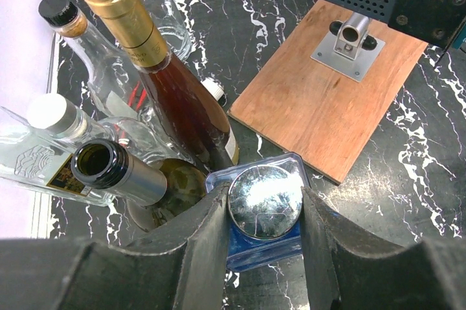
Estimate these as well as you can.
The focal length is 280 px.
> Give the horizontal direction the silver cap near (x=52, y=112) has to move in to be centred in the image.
right
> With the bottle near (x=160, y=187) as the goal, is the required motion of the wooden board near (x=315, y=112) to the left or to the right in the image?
left
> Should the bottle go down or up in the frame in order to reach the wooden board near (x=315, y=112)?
up
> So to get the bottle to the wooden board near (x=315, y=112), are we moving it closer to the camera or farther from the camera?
farther
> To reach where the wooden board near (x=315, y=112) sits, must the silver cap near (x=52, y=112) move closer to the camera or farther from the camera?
farther
